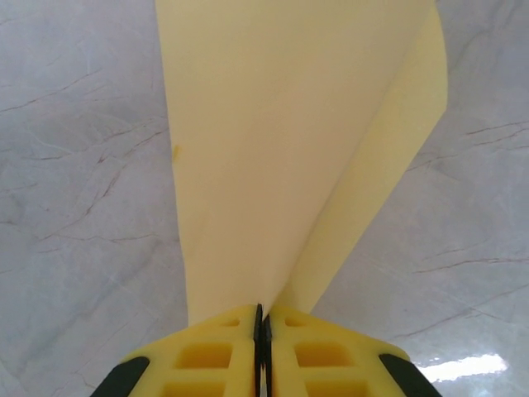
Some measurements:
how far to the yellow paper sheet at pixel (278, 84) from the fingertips 78 mm.
